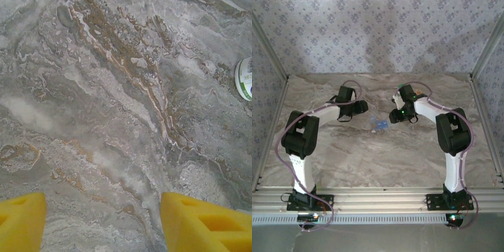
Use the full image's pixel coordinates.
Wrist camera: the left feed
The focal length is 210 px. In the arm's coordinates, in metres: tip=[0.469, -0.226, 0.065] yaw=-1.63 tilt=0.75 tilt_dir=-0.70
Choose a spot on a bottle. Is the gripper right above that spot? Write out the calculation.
Bottle: pixel (251, 78)
Going straight down, the gripper lands at: (69, 189)
Error right in the picture ≈ 0.188 m
Error up in the picture ≈ 0.101 m
Picture right, in the arm's axes = (cos(yaw), sin(yaw)) = (cos(-1.63), sin(-1.63)) = (-0.059, -0.998)
Picture up, in the arm's axes = (-sin(yaw), cos(yaw)) = (0.998, -0.059)
Move = error right × picture right + error up × picture up = 0.188 × (-0.059, -0.998) + 0.101 × (0.998, -0.059) = (0.090, -0.194) m
Goal = tip + move = (0.469, -0.226) + (0.090, -0.194) = (0.559, -0.420) m
Distance to move = √(0.090² + (-0.194)²) = 0.214 m
Lined up (within 0.02 m)? 0.214 ≥ 0.02, so no
